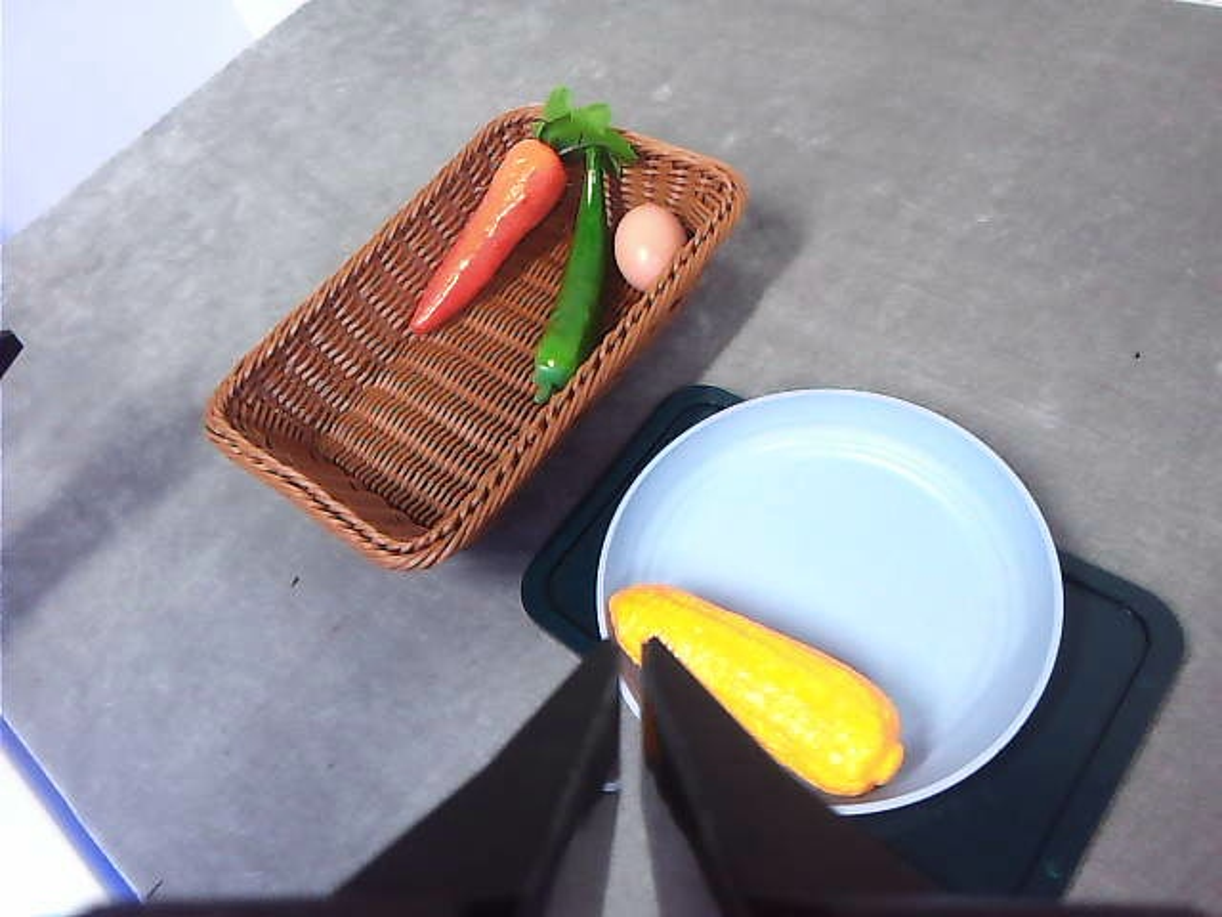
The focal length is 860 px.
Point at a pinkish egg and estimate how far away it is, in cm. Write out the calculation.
Location: (650, 241)
Edges: (624, 277), (670, 208)
Apparent span = √((670 − 624)² + (277 − 208)²) = 83 px
Actual span ≈ 4.9 cm
Depth = focal length × actual span / apparent span = 860 × 4.9 / 83 = 50.8 cm
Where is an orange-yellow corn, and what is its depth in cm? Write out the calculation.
Location: (760, 686)
Edges: (631, 589), (897, 771)
Apparent span = √((897 − 631)² + (771 − 589)²) = 322 px
Actual span ≈ 13.1 cm
Depth = focal length × actual span / apparent span = 860 × 13.1 / 322 = 35.0 cm
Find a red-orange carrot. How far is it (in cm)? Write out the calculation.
Location: (489, 230)
Edges: (442, 325), (551, 148)
Apparent span = √((551 − 442)² + (325 − 148)²) = 208 px
Actual span ≈ 12.6 cm
Depth = focal length × actual span / apparent span = 860 × 12.6 / 208 = 52.1 cm
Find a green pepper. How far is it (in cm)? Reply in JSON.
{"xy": [575, 289], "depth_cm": 49.7}
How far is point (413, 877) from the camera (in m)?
0.067
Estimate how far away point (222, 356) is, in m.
0.591
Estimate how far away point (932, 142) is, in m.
0.553
